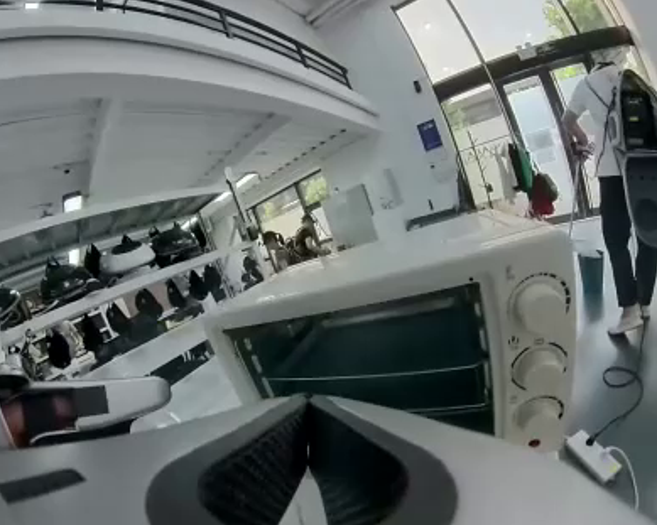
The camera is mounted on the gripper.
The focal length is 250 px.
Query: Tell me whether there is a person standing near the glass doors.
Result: Yes, there is.
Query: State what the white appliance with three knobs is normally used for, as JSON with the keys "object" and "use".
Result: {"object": "toaster oven", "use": "baking, toasting or heating food"}
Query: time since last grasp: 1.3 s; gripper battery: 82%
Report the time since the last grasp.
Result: The time since the last grasp is 1.3 s.
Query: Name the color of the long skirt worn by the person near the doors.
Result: Not a skirt; they're dark trousers.
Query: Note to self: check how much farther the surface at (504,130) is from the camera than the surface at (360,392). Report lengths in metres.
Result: 2.93 m
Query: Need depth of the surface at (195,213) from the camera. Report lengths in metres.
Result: 2.15 m
